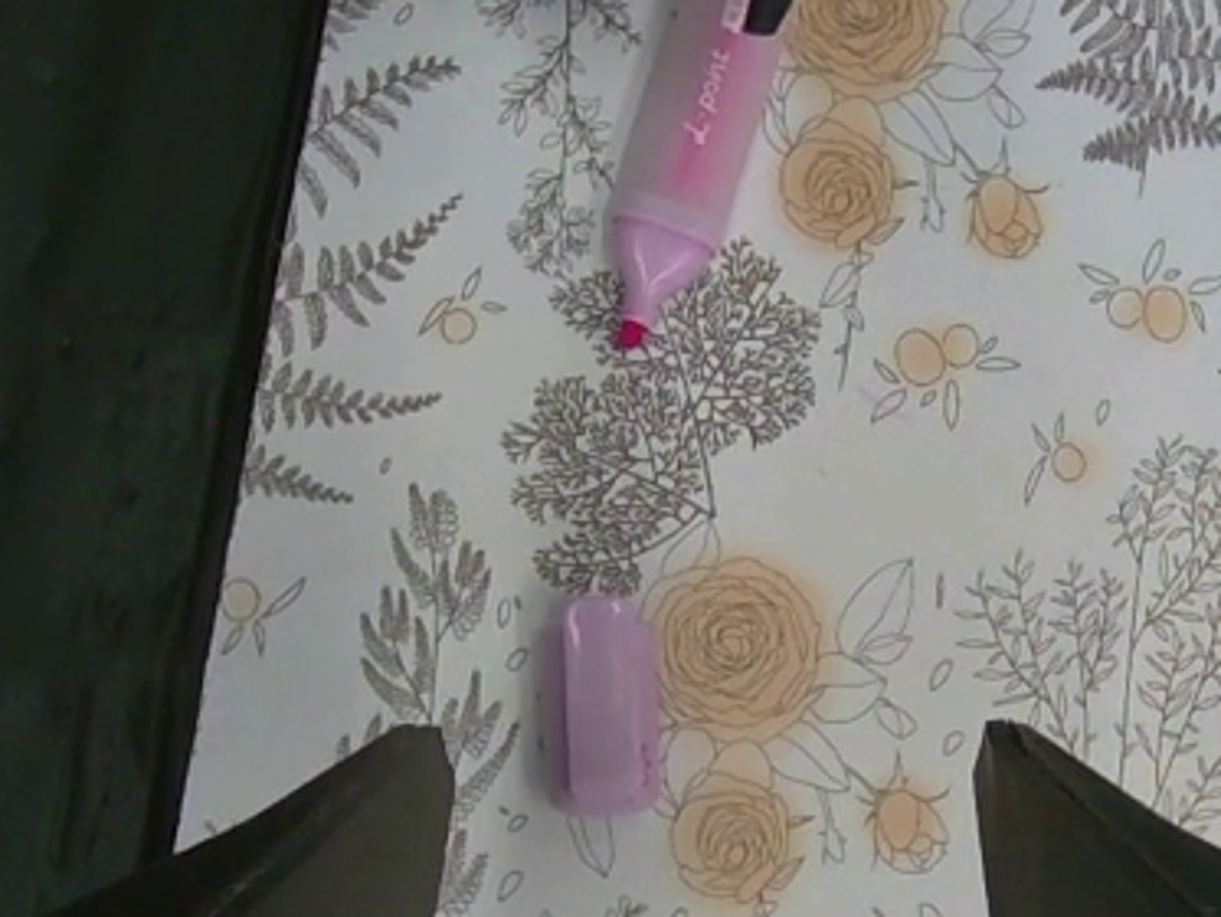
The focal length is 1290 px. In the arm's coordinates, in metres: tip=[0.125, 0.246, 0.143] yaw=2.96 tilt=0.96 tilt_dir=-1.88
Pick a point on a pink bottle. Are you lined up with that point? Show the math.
Pink bottle: pixel (708, 86)
Going straight down, the gripper lands at: (620, 726)
Gap right in the image ≈ 0.018 m
Gap up in the image ≈ 0.135 m
Image right, in the arm's axes = (cos(yaw), sin(yaw)) = (cos(2.96), sin(2.96)) = (-0.984, 0.181)
Image up, in the arm's axes = (-sin(yaw), cos(yaw)) = (-0.181, -0.984)
Move = gap right × image right + gap up × image up = 0.018 × (-0.984, 0.181) + 0.135 × (-0.181, -0.984) = (-0.042, -0.130) m
New position = tip + move = (0.125, 0.246) + (-0.042, -0.130) = (0.083, 0.116) m
Length of the move = √((-0.042)² + (-0.130)²) = 0.137 m
Lined up (within 0.02 m)? 0.137 ≥ 0.02, so no
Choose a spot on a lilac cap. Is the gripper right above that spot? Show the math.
Lilac cap: pixel (607, 643)
Going straight down, the gripper lands at: (620, 726)
Gap right in the image ≈ -0.003 m
Gap up in the image ≈ 0.017 m
Image right, in the arm's axes = (cos(yaw), sin(yaw)) = (cos(2.96), sin(2.96)) = (-0.984, 0.181)
Image up, in the arm's axes = (-sin(yaw), cos(yaw)) = (-0.181, -0.984)
Move = gap right × image right + gap up × image up = -0.003 × (-0.984, 0.181) + 0.017 × (-0.181, -0.984) = (0.000, -0.017) m
New position = tip + move = (0.125, 0.246) + (0.000, -0.017) = (0.125, 0.229) m
Length of the move = √(0.000² + (-0.017)²) = 0.017 m
Lined up (within 0.02 m)? 0.017 < 0.02, so yes
